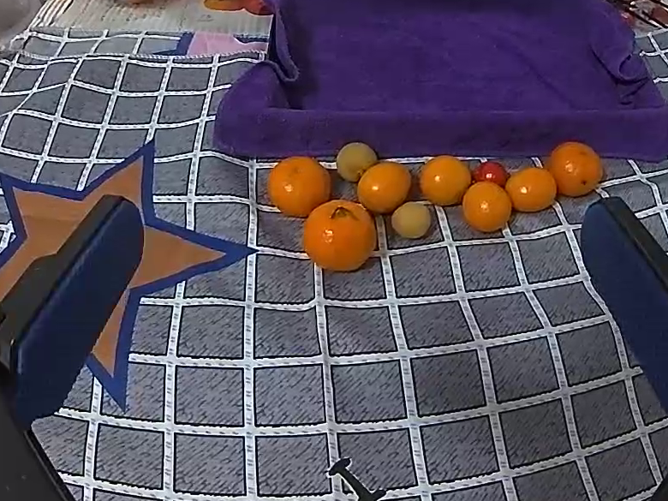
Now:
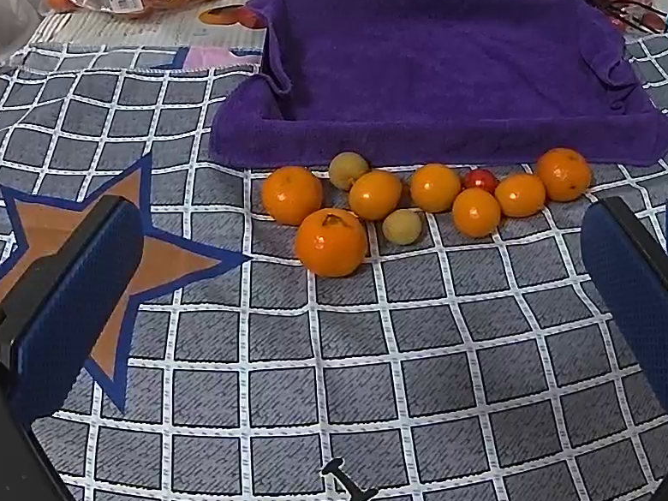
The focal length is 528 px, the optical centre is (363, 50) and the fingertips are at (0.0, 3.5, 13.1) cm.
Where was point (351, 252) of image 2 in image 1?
[359, 245]
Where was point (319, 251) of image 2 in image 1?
[326, 244]
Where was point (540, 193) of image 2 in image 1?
[551, 188]
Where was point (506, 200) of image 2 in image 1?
[517, 194]
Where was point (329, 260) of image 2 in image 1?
[337, 254]
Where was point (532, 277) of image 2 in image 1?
[542, 273]
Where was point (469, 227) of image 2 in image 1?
[480, 221]
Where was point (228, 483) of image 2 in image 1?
[232, 483]
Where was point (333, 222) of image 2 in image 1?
[342, 214]
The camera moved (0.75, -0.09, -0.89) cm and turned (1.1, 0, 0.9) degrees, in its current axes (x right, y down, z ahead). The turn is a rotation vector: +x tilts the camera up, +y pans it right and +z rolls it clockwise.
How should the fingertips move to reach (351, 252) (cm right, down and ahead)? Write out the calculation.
Same point in image 1: (359, 245)
Lens distortion: too large to triangulate
Depth by eye ≈ 29.5 cm
Right of the camera ≈ -0.7 cm
Down from the camera ≈ 11.9 cm
From the fingertips = (right, down, depth) - fingertips = (-0.7, 11.9, 29.5) - (0.0, 3.5, 13.1) = (-0.7, 8.4, 16.4) cm
Between the fingers? no
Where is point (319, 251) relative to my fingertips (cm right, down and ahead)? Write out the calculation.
Same point in image 1: (326, 244)
Lens distortion: too large to triangulate
Depth by eye ≈ 29.3 cm
Right of the camera ≈ -2.6 cm
Down from the camera ≈ 11.8 cm
From the fingertips = (right, down, depth) - fingertips = (-2.6, 11.8, 29.3) - (0.0, 3.5, 13.1) = (-2.6, 8.3, 16.2) cm
Between the fingers? no
